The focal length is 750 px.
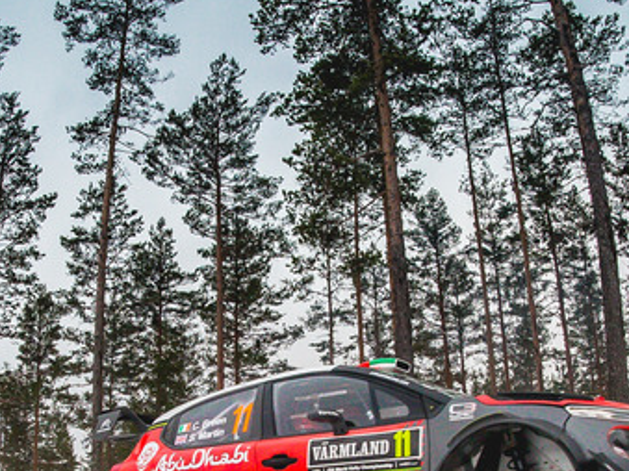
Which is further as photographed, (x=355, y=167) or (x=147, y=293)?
(x=147, y=293)

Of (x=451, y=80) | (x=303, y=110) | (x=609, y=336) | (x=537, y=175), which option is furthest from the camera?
(x=537, y=175)

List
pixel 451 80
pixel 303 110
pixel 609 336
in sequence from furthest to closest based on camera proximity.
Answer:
pixel 451 80, pixel 303 110, pixel 609 336

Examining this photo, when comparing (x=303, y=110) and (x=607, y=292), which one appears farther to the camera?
(x=303, y=110)

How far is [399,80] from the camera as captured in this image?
49.9 ft

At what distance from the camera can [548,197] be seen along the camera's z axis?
2936 centimetres

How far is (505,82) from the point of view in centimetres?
2526

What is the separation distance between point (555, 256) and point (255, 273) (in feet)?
44.7

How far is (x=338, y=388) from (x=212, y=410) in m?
1.30

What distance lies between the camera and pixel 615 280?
39.3ft

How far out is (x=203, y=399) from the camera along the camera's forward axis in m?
6.78

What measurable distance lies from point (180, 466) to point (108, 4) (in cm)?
1677

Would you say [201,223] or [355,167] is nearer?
[355,167]

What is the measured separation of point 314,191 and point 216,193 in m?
3.41

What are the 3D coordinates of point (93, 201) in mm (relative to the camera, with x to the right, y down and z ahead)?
(-7042, -1089, 23514)

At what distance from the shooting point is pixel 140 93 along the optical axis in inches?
800

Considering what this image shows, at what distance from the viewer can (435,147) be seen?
17.8 metres

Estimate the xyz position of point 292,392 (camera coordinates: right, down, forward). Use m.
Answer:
(-0.20, 1.34, 6.36)

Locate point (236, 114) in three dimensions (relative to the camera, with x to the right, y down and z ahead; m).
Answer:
(-2.62, -3.87, 25.01)

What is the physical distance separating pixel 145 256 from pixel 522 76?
48.9ft

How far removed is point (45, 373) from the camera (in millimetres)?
32842

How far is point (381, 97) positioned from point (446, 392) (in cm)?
962

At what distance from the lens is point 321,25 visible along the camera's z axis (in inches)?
604
